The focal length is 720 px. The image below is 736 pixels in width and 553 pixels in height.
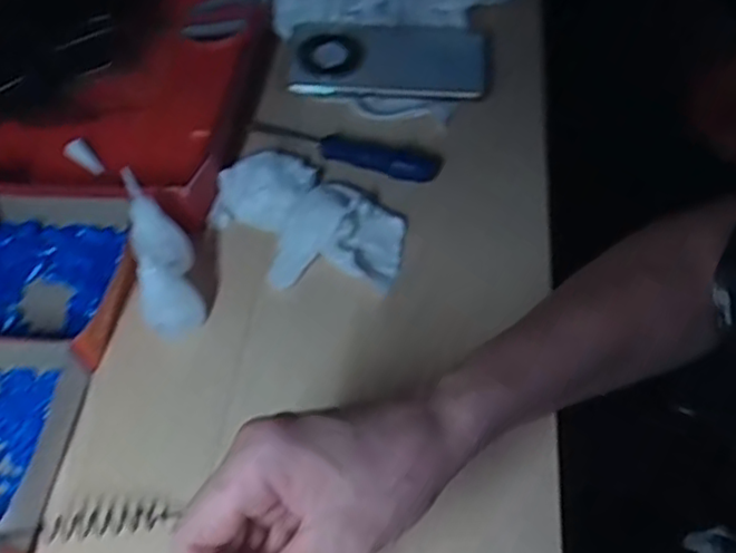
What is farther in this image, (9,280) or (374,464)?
(9,280)

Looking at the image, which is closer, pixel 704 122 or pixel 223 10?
pixel 223 10

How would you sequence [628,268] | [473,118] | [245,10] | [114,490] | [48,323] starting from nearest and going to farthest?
[628,268]
[114,490]
[48,323]
[473,118]
[245,10]

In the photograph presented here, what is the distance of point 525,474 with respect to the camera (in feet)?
1.272

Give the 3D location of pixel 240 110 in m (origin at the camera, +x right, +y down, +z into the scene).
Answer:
(-0.100, -0.130, 0.561)

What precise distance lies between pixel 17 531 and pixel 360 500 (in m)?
0.199

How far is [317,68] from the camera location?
580 mm

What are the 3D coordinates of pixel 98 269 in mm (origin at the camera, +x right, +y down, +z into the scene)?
(-181, -5, 482)

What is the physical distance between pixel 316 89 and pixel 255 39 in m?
0.082

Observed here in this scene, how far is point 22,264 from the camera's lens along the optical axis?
497 millimetres

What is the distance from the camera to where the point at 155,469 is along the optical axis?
416 mm

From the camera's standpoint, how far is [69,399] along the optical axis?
0.421m

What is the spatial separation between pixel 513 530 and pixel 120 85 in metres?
0.471

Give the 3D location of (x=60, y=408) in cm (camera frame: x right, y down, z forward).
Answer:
(-17.7, 7.6, 41.2)

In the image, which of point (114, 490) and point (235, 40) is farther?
point (235, 40)

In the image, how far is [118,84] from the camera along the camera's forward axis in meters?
0.610

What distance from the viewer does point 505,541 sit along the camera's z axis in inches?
14.75

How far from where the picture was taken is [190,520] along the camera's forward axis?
0.280 meters

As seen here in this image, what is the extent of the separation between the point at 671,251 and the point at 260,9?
0.415 m

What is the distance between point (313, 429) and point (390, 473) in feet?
0.117

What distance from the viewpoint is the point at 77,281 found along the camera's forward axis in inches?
19.16

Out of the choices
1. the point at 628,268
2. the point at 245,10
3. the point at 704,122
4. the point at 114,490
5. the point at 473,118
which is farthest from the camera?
the point at 704,122
